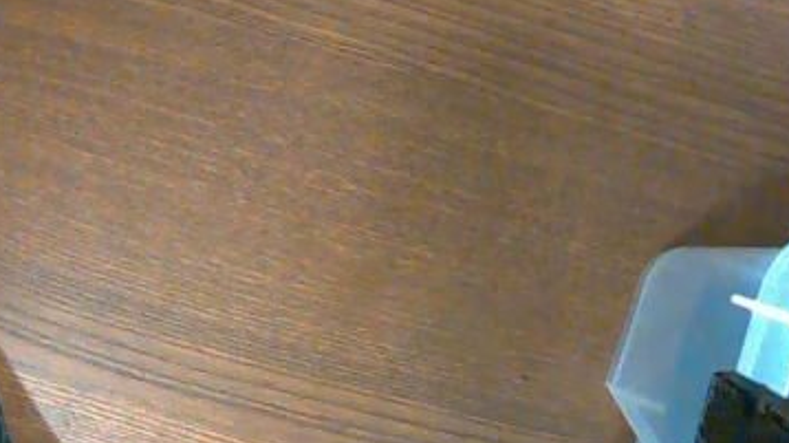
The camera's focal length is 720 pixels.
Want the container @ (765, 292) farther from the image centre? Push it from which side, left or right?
Left.
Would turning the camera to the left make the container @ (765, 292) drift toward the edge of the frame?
Yes.
